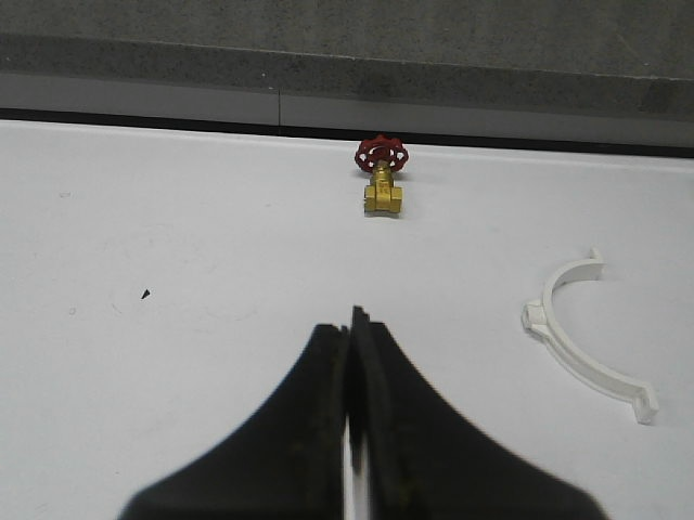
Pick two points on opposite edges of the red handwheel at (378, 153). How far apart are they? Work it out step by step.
True size ≈ 5.0 cm
Endpoints: (355, 154), (406, 152)
Size in pixels = √((406 - 355)² + (154 - 152)²) = 51 px
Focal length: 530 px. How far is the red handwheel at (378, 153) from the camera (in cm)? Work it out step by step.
Depth = focal length × true size / size in pixels = 530 × 5.0 / 51 = 52.0 cm
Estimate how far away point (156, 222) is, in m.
0.468
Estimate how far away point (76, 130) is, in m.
0.559
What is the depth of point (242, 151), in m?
0.553
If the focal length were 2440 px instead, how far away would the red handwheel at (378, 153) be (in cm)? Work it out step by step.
Depth = focal length × true size / size in pixels = 2440 × 5.0 / 51 = 239.2 cm
